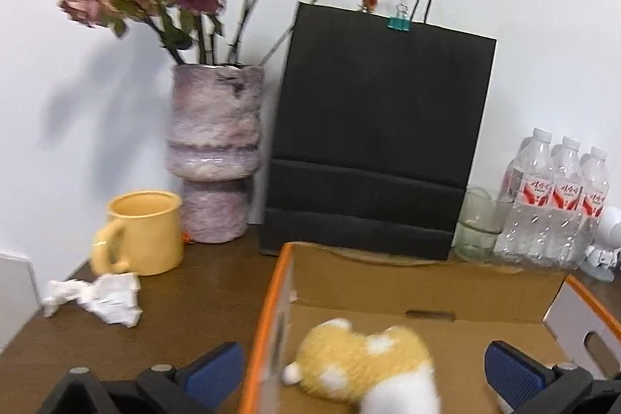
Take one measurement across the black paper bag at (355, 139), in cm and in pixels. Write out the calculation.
Actual span ≈ 25.3 cm
Edge pixels: (272, 124), (472, 162)
Span in the image = √((472 − 272)² + (162 − 124)²) = 204 px
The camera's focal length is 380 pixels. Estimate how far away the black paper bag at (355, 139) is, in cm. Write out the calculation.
Distance = focal length × actual span ÷ span in the image = 380 × 25.3 ÷ 204 = 47.1 cm
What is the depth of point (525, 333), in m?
0.416
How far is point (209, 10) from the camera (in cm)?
31.8
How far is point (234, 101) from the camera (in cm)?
41.7
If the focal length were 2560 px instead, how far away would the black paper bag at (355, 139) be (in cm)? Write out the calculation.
Distance = focal length × actual span ÷ span in the image = 2560 × 25.3 ÷ 204 = 317.5 cm
